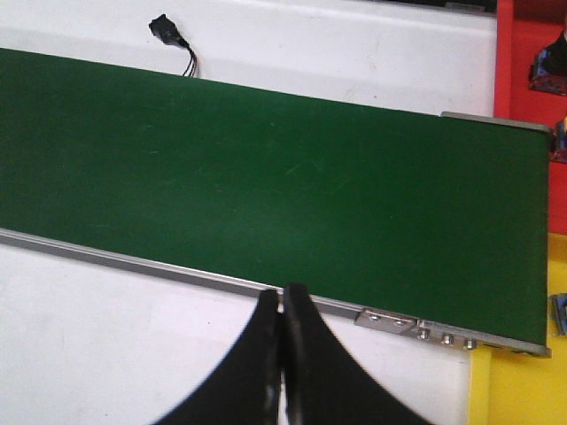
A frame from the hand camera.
- farther from viewpoint the surface at column 261, row 372 vs the surface at column 159, row 186: The surface at column 159, row 186
- estimated 3D distance, the surface at column 276, row 374 to the surface at column 159, row 186: 25 centimetres
- which nearer the surface at column 250, row 359 vs the surface at column 79, row 314: The surface at column 250, row 359
